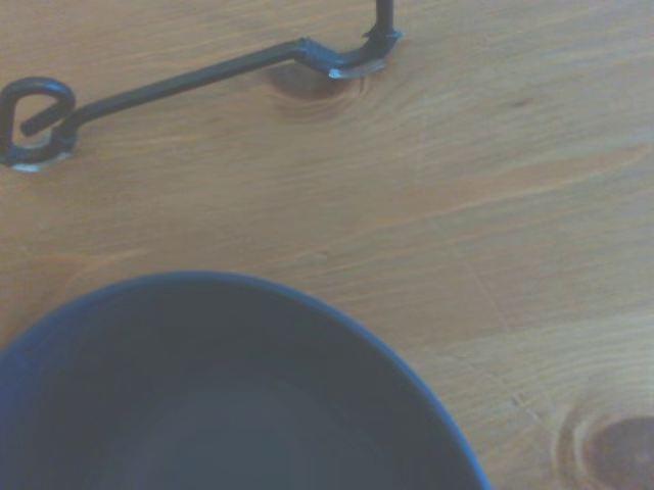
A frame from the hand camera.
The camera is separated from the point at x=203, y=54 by 7.9 inches.
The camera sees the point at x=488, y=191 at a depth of 7.2 inches.
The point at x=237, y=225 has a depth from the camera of 7.4 inches.
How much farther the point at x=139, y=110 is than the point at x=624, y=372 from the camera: 1.2 inches.
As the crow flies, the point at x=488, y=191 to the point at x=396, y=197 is 1.0 inches.
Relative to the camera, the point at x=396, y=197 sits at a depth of 7.3 inches.
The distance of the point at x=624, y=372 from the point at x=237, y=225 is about 4.5 inches.
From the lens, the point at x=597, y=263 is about 6.9 inches away.
